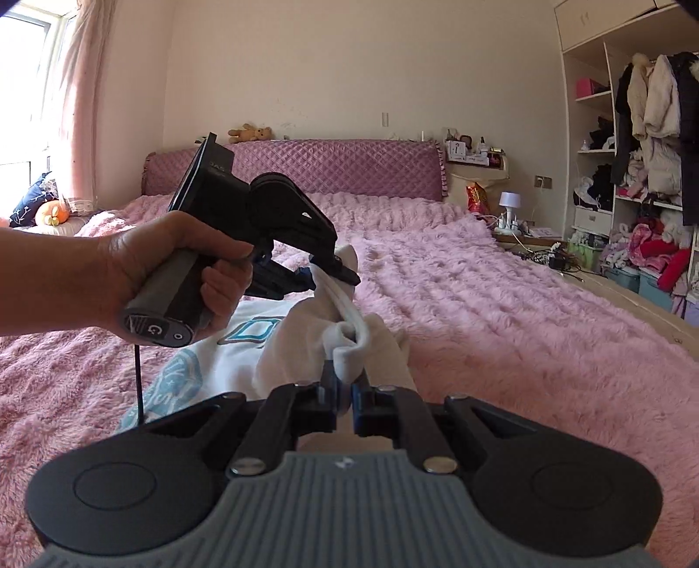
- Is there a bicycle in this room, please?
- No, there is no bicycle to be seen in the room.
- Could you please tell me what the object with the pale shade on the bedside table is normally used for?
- Giving light
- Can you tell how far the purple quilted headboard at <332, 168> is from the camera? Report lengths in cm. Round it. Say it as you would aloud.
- One hundred ninety centimetres
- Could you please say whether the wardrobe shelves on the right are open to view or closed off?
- The wardrobe shelves are open, with the clothes in plain view.
